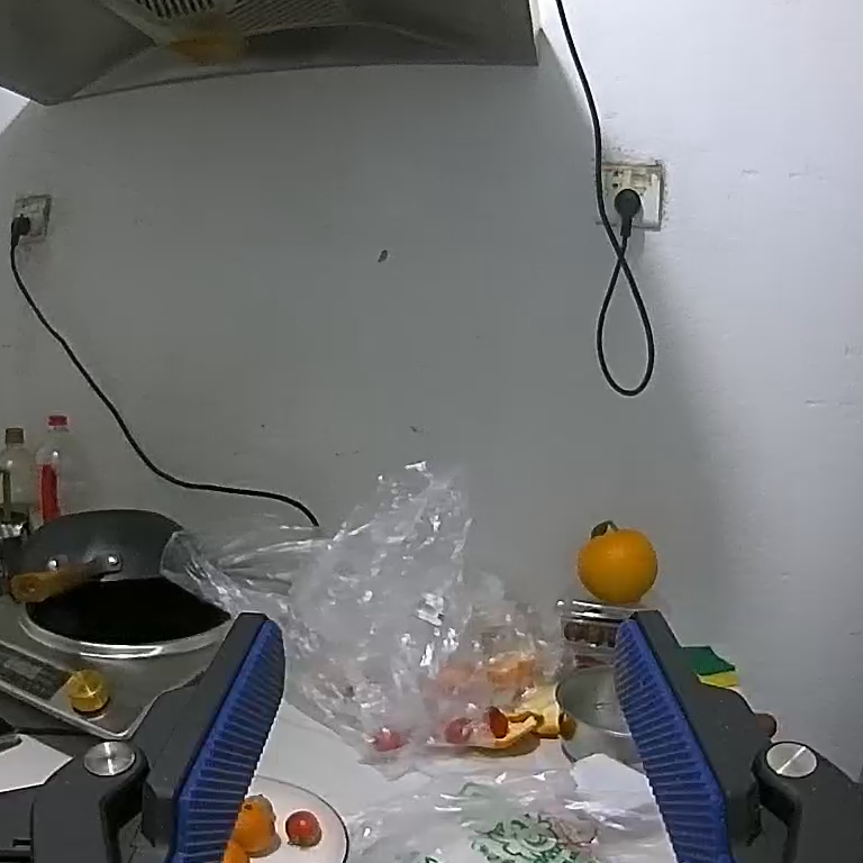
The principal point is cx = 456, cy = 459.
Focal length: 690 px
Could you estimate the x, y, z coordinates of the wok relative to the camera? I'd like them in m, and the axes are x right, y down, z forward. (-0.406, 0.153, 0.725)
